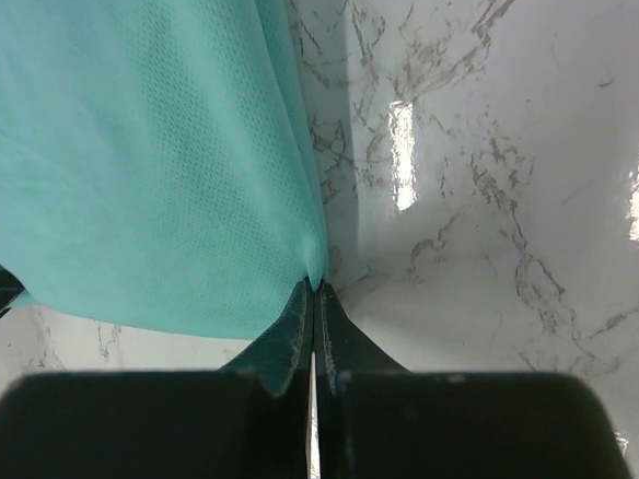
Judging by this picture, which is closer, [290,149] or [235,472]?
[235,472]

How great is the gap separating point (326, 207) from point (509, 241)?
5.6 cm

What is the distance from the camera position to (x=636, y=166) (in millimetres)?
94

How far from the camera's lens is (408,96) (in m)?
0.114

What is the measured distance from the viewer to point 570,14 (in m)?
0.091

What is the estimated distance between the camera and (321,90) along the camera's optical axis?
126 mm

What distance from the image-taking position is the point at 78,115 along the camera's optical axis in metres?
0.163

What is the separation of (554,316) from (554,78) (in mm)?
62

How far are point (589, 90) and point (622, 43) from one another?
1.0cm

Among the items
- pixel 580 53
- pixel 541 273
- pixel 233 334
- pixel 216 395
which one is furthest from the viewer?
pixel 233 334

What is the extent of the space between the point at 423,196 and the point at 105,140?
121 millimetres

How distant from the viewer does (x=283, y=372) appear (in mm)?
75

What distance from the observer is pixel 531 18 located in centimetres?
9.4

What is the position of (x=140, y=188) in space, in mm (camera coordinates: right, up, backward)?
(-69, 20, -164)

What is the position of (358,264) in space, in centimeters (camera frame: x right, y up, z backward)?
(1.3, -0.8, -14.1)

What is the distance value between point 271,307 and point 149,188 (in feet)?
0.212

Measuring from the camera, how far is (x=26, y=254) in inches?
8.77

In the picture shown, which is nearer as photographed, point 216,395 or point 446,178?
point 216,395

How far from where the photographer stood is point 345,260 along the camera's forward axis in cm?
14.3

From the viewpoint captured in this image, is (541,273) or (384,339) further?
(384,339)

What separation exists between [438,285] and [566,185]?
0.148ft

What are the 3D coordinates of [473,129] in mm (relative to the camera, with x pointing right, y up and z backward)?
(40, 28, -109)

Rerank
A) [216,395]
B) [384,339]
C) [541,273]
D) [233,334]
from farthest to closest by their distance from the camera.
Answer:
[233,334], [384,339], [541,273], [216,395]
